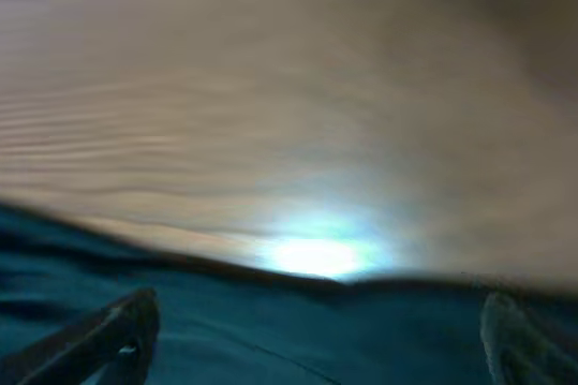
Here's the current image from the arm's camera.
Checking alignment with the dark cloth located at (253, 330): does the arm go left or right? -> left
What is the projected distance from the fingertips to the dark cloth located at (253, 330) along the approach direction in centimeters? -> 11.2
